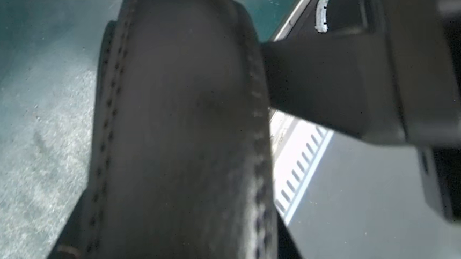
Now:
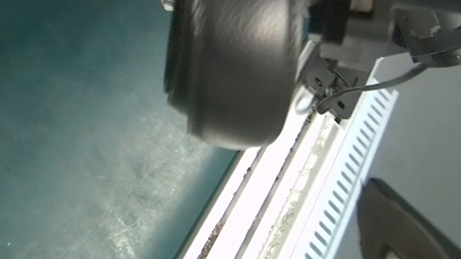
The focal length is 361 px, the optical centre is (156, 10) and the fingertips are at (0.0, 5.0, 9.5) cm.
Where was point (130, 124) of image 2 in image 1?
[82, 108]
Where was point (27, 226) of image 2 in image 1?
out of view
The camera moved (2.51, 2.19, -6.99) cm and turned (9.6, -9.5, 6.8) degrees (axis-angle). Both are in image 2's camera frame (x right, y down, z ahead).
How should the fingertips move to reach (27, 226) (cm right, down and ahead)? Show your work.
Same point in image 1: out of view, so can't triangulate
Depth by eye ≈ 29.1 cm
Right of the camera ≈ -10.4 cm
Down from the camera ≈ 16.3 cm
From the fingertips = (right, down, depth) - fingertips = (-10.4, 16.3, 29.1) - (0.0, 5.0, 9.5) = (-10.4, 11.3, 19.6) cm
Between the fingers? no
